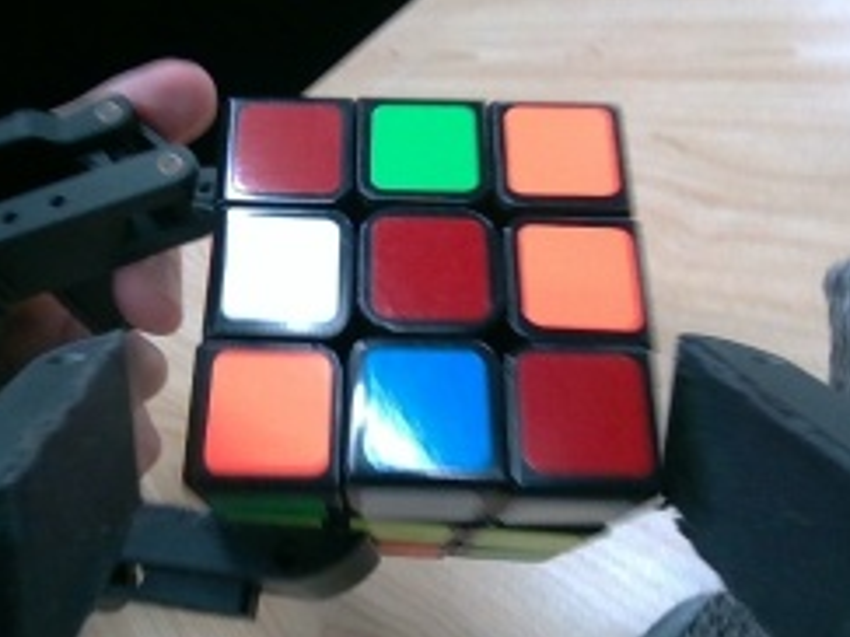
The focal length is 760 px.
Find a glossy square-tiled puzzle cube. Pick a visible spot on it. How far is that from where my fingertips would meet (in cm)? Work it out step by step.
Where the fingertips would meet: at (397, 376), depth ≈ 11.2 cm
Glossy square-tiled puzzle cube: at (425, 400), depth ≈ 10.0 cm
Forward = object depth − fingertip depth = 10.0 − 11.2 = -1.2 cm
Right of the fingertips ≈ 0.3 cm
Down from the fingertips ≈ 0.2 cm
Distance = √(forward² + right² + down²) = √((-1.2)² + 0.3² + 0.2²) = 1.3 cm
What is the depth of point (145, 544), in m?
0.122
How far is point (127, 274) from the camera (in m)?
0.173
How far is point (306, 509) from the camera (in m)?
0.101
